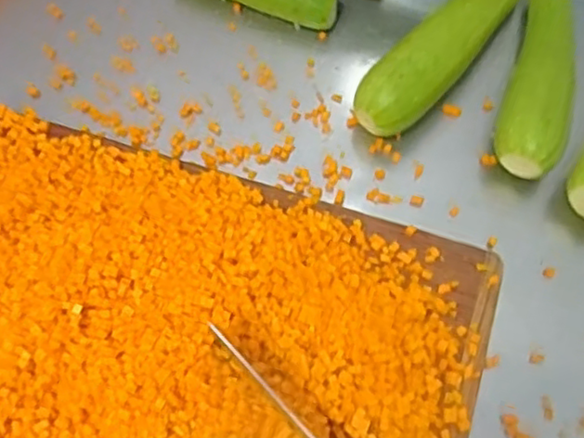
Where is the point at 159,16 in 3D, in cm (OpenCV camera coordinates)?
(-15.5, -23.6, 74.7)

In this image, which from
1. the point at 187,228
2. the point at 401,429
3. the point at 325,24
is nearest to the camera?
the point at 401,429

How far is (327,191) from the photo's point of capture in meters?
0.650

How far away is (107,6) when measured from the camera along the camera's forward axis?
75.2 centimetres

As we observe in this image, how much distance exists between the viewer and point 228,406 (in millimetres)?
514

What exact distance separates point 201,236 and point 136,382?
0.449ft

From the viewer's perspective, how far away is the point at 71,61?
726mm

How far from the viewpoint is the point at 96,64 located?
721mm

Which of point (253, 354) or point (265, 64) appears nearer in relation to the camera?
point (253, 354)

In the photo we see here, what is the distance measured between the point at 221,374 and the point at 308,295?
98mm

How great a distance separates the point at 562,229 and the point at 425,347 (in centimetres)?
21.6

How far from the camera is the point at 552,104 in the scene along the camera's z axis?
58.7cm

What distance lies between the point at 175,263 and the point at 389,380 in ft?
0.676

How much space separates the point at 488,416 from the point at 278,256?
0.230 m

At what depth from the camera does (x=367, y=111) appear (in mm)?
620

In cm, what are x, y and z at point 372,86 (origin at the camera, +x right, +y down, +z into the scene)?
(7.8, -12.7, 61.8)

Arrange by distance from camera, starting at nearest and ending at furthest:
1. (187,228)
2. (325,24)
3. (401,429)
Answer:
(401,429)
(187,228)
(325,24)

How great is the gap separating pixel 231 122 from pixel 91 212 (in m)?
0.175

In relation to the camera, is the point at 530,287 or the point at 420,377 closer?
the point at 420,377

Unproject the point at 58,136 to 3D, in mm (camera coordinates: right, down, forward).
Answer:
(-235, -83, 653)

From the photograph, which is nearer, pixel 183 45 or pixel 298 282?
pixel 298 282

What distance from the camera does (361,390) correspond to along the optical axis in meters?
0.525

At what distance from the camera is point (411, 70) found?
0.615m
